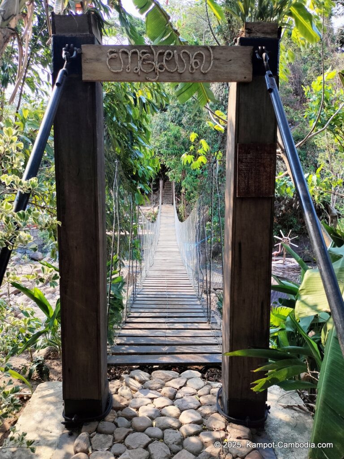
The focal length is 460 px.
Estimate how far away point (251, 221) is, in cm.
315.8
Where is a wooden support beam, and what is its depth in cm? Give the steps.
Pixel: (79, 227)
Opposite edges: (77, 15), (85, 414)
Span in pixels = sqrt((85 - 77)**2 + (414 - 15)**2) = 399 px
True span ~ 274.3 cm
Depth = focal length * true span / span in pixels = 460 * 274.3 / 399 = 316.2 cm
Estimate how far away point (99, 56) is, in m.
2.987
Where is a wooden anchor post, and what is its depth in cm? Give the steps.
Pixel: (249, 226)
Opposite edges: (241, 419), (260, 22)
Span in pixels = sqrt((260 - 241)**2 + (419 - 22)**2) = 397 px
True span ~ 273.9 cm
Depth = focal length * true span / span in pixels = 460 * 273.9 / 397 = 317.4 cm
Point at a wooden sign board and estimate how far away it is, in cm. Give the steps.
Pixel: (167, 63)
Opposite edges: (83, 62), (251, 65)
Span in pixels = sqrt((251 - 83)**2 + (65 - 62)**2) = 168 px
True span ~ 110.1 cm
Depth = focal length * true span / span in pixels = 460 * 110.1 / 168 = 301.5 cm
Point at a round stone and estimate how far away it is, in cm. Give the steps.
Pixel: (212, 437)
Opposite edges: (200, 439), (225, 435)
Span in pixels = sqrt((225 - 200)**2 + (439 - 435)**2) = 25 px
True span ~ 17.0 cm
Depth = focal length * true span / span in pixels = 460 * 17.0 / 25 = 312.8 cm
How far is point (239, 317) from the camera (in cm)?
320.5
